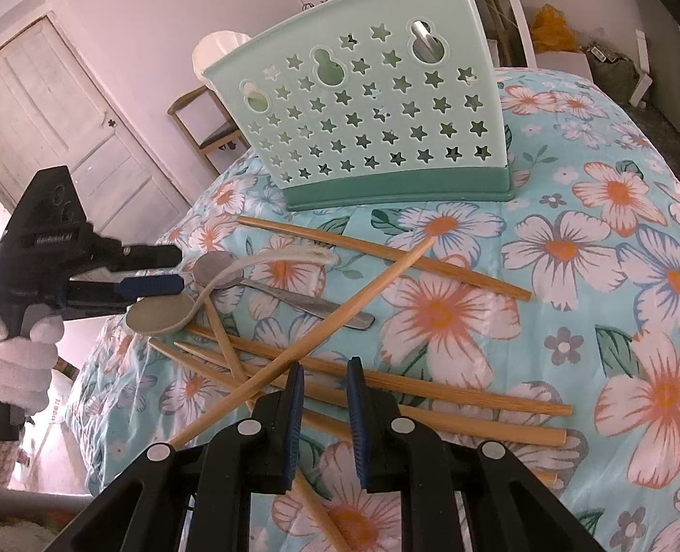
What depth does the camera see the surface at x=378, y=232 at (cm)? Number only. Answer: 18.3
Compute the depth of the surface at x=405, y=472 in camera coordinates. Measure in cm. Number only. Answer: 6.3
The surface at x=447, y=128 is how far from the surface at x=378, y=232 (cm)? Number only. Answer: 7.8
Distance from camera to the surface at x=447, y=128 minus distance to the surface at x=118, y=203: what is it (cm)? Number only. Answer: -123.5
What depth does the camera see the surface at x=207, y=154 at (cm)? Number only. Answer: 144.6
